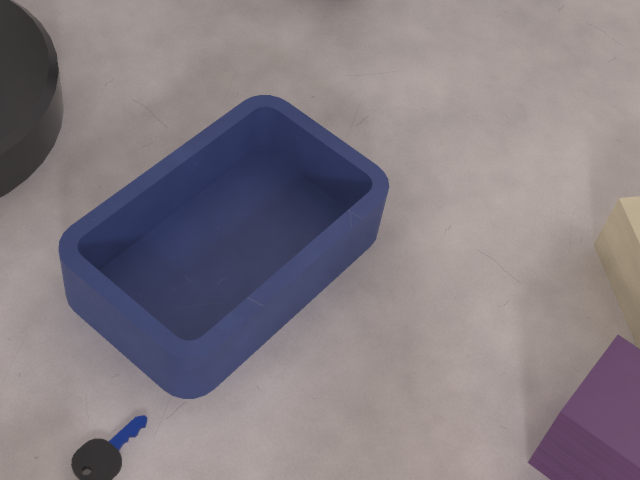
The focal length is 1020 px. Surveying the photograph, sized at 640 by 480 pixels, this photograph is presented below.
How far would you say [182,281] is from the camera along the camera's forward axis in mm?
464

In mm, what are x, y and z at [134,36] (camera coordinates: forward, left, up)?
(561, 102, 112)

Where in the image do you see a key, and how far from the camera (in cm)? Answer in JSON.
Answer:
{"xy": [105, 453], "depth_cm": 41.0}

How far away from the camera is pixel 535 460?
1.401ft

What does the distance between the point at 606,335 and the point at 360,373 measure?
0.120m

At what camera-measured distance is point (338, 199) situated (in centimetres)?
50.0

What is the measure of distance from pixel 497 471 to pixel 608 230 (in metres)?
0.136

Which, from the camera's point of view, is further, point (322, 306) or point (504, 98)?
point (504, 98)

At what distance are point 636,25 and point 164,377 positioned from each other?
36.8 centimetres

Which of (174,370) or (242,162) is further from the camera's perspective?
(242,162)

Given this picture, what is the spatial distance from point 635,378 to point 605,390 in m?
0.015

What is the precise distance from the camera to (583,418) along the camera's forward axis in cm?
39.4

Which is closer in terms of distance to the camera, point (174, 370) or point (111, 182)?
point (174, 370)

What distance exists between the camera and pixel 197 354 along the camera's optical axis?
15.98 inches

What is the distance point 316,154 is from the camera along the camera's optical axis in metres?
0.491

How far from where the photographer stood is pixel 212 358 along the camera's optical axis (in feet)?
1.356

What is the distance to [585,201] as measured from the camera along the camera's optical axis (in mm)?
524

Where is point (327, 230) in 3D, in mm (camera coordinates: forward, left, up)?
(450, -3, 4)
